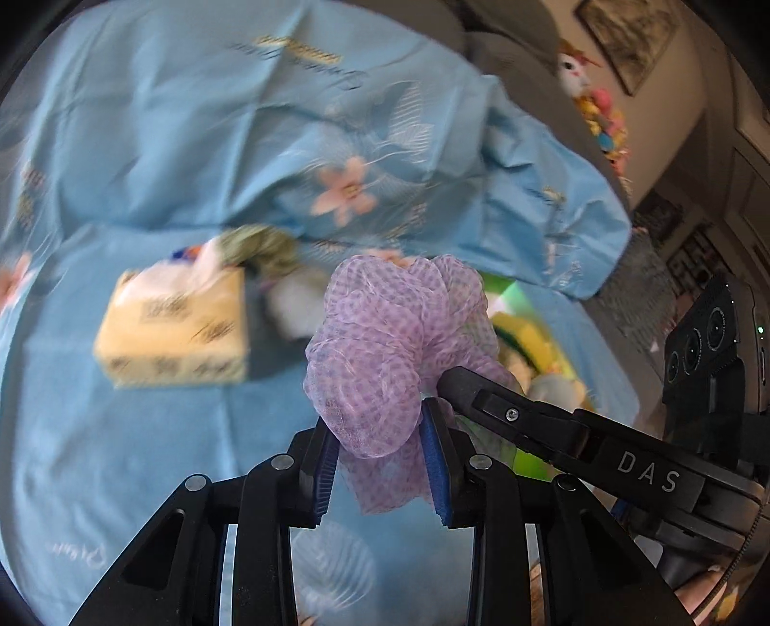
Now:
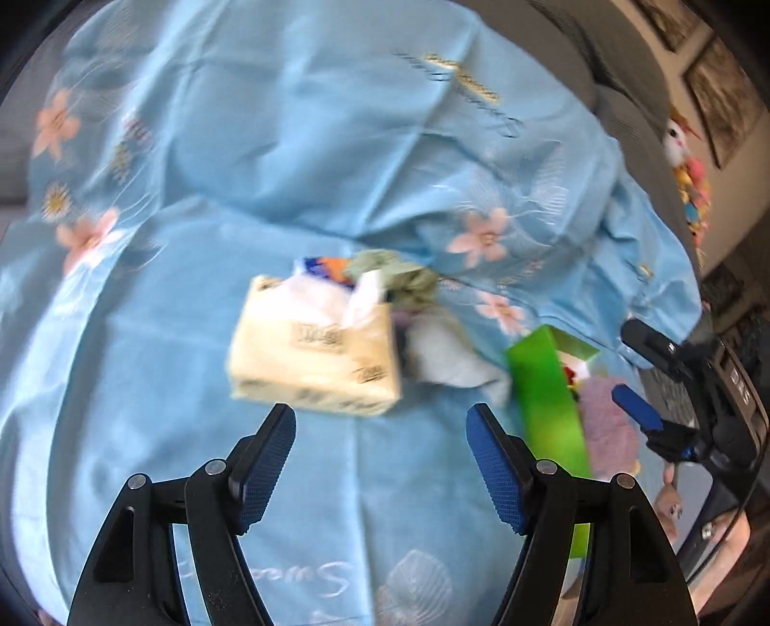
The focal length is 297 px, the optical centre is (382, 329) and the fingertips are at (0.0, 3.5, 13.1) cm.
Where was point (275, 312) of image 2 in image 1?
[131, 297]
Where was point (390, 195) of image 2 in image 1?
[241, 174]
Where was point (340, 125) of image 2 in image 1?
[185, 125]
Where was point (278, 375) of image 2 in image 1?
[133, 349]
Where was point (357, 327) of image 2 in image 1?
[200, 292]
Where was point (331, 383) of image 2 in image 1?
[179, 348]
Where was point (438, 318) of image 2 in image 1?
[301, 275]
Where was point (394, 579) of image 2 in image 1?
[296, 554]
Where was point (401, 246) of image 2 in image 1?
[269, 221]
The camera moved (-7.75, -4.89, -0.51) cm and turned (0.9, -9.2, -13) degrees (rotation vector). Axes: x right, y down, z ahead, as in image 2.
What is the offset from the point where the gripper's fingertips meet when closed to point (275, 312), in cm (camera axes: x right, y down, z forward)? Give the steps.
Match in image 1: (131, 297)
Lens distortion: too large to triangulate
Depth by eye ≈ 20.1 cm
Right of the camera ≈ -7.5 cm
Down from the camera ≈ -1.2 cm
From the fingertips = (right, down, depth) - fingertips = (-7.5, -1.2, 20.1) - (0.0, 3.5, 13.1) = (-7.5, -4.7, 7.0) cm
Between the fingers? no
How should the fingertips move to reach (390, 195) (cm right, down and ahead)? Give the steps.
Match in image 1: (241, 174)
Lens distortion: too large to triangulate
Depth by eye ≈ 29.9 cm
Right of the camera ≈ 0.9 cm
Down from the camera ≈ -14.5 cm
From the fingertips = (right, down, depth) - fingertips = (0.9, -14.5, 29.9) - (0.0, 3.5, 13.1) = (0.9, -18.0, 16.8) cm
Between the fingers? no
